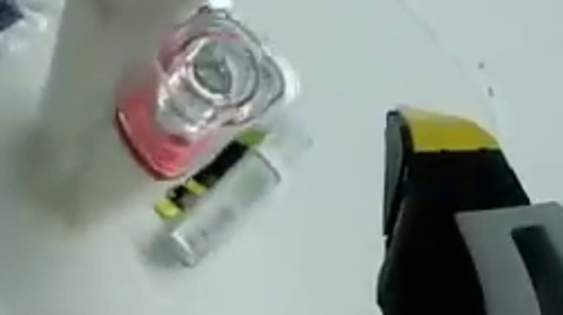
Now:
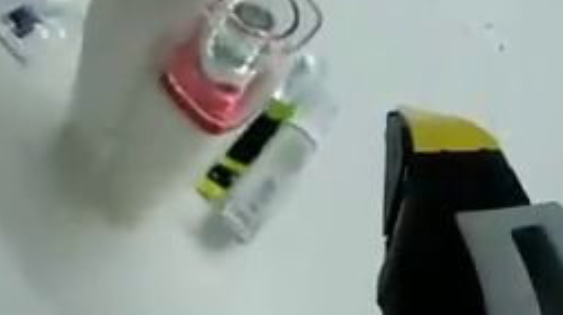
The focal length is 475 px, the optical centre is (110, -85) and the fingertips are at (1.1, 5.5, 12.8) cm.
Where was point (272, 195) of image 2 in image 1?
[227, 223]
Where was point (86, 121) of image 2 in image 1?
[53, 132]
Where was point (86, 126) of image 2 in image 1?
[54, 134]
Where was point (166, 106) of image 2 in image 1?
[120, 146]
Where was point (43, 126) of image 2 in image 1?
[15, 122]
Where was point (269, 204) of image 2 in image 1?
[222, 231]
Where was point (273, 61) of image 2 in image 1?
[221, 128]
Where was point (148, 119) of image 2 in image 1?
[103, 150]
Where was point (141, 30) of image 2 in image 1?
[109, 63]
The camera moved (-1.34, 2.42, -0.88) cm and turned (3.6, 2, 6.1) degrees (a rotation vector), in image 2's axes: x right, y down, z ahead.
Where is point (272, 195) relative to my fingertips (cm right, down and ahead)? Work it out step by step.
Same point in image 1: (227, 223)
Lens distortion: too large to triangulate
Depth ~ 21.9 cm
Right of the camera ~ 9.0 cm
Down from the camera ~ 15.6 cm
From the fingertips = (right, down, depth) - fingertips = (9.0, 15.6, 21.9) - (1.1, 5.5, 12.8) = (7.9, 10.1, 9.1) cm
If I closed now, would that point be between the fingertips? no
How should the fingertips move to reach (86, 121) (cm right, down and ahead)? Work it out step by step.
Same point in image 1: (53, 132)
Lens distortion: too large to triangulate
Depth ~ 24.5 cm
Right of the camera ~ -1.3 cm
Down from the camera ~ 11.4 cm
From the fingertips = (right, down, depth) - fingertips = (-1.3, 11.4, 24.5) - (1.1, 5.5, 12.8) = (-2.4, 5.9, 11.7) cm
If I closed now, would that point be between the fingertips? no
